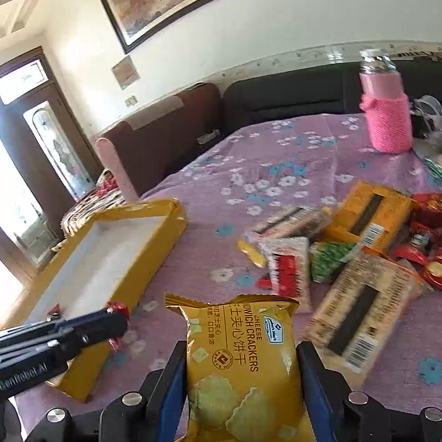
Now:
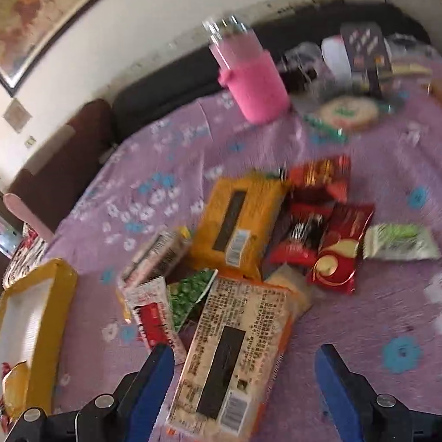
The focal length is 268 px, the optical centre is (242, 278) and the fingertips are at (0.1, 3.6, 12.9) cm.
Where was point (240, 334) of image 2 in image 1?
[374, 294]
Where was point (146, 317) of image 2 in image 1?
[284, 265]
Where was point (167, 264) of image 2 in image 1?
[308, 230]
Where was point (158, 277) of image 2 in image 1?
[301, 237]
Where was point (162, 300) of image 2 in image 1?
[301, 256]
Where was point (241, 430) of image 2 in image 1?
[363, 367]
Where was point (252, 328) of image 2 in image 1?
[386, 291]
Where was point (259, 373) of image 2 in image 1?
[386, 325]
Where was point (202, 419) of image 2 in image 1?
[328, 354]
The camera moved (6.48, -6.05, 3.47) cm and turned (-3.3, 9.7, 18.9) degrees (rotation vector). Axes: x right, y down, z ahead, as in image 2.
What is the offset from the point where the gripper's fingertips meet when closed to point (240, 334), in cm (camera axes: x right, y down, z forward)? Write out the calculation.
In image 1: (374, 294)
Lens distortion: large, but it mostly cancels out here
With the camera's turn undone = (374, 294) rotated by (3.3, -9.7, -18.9) degrees = (318, 244)
Disparity in y = 244 - 334 = -90 px
Pixels from centre = 244 - 278 = -34 px
Depth = (focal length * move down - pixels from centre * move ahead) / disparity = (268 * (-6.05) - (-34) * 3.47) / (-90) = (-1621.4 - (-117.98)) / (-90) = -1503.42 / (-90) = 16.7 cm
Right of the camera = (x - centre x) * depth / focal length = (240 - 242) * 16.7 / 268 = -0.1 cm
Down from the camera = (y - centre y) * depth / focal length = (334 - 278) * 16.7 / 268 = 3.5 cm
Offset = (right, down, depth) - fingertips = (-0.1, 3.5, 16.7) - (0.1, 3.6, 12.9) = (-0.2, -0.1, 3.8) cm
Between the fingers? no
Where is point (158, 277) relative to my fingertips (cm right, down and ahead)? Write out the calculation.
In image 1: (301, 237)
Lens distortion: small
With the camera's turn undone = (301, 237) rotated by (3.3, -9.7, -18.9) degrees = (237, 213)
Disparity in x = 237 - 158 = 79 px
Pixels from centre = 237 - 242 = -5 px
Depth = (focal length * move right - pixels from centre * move ahead) / disparity = (268 * 6.48 - (-5) * 3.47) / 79 = (1736.64 - (-17.35)) / 79 = 1753.99 / 79 = 22.2 cm
Right of the camera ≈ -7.3 cm
Down from the camera ≈ 0.0 cm
Offset = (right, down, depth) - fingertips = (-7.3, 0.0, 22.2) - (0.1, 3.6, 12.9) = (-7.4, -3.6, 9.3) cm
Between the fingers? no
